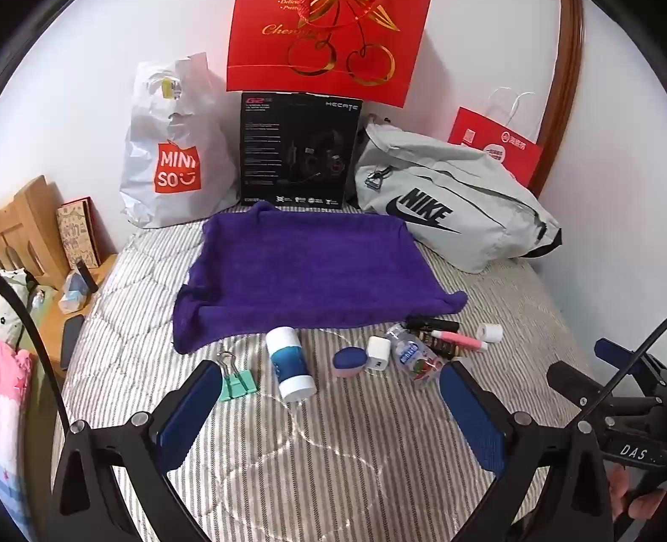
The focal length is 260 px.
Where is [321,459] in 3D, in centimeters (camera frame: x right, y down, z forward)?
(-1.2, 18.0, 20.1)

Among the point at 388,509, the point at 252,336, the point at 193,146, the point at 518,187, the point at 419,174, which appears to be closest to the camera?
the point at 388,509

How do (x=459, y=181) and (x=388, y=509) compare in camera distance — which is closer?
(x=388, y=509)

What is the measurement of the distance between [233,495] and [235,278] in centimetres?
27.8

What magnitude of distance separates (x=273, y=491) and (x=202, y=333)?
19.3 cm

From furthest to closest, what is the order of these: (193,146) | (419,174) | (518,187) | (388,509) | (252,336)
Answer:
(419,174) → (518,187) → (193,146) → (252,336) → (388,509)

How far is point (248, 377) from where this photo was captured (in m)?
0.243

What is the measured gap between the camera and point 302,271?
1.252 feet

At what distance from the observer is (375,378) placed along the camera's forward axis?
277 millimetres

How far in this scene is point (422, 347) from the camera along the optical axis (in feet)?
0.898

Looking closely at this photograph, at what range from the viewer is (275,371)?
0.245m

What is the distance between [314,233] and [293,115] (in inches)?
8.49

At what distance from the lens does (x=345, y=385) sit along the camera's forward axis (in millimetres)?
266

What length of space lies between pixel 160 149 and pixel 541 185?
0.937 meters

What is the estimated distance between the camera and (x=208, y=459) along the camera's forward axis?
0.592 ft

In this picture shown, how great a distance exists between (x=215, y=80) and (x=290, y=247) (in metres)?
0.335

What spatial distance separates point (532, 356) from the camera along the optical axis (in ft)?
1.051

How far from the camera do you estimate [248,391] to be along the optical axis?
24.0 centimetres

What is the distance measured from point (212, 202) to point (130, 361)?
12.31 inches

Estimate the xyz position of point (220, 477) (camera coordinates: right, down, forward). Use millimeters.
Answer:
(-107, 192, 170)

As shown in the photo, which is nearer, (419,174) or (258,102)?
(258,102)

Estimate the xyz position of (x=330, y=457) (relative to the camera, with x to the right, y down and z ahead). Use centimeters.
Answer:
(-0.3, 17.9, 20.4)

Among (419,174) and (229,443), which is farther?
(419,174)
